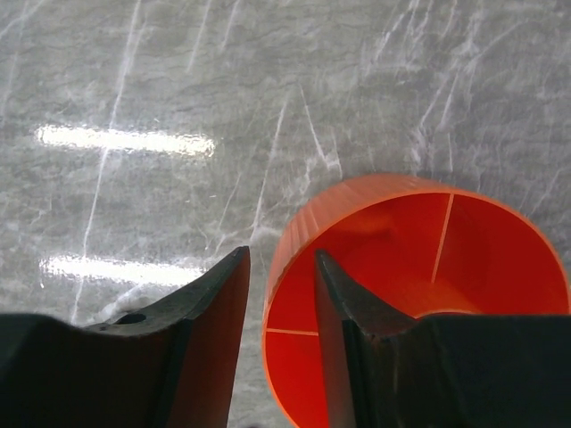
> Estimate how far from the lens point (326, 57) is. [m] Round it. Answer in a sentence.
Point (326, 57) lies at roughly 0.23 m from the camera.
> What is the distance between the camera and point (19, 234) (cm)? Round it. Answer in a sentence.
The camera is separated from point (19, 234) by 26 cm.
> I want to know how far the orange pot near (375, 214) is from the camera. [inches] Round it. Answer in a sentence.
In this image, the depth of the orange pot near (375, 214) is roughly 9 in.
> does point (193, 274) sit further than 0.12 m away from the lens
Yes.
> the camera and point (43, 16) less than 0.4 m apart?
Yes.
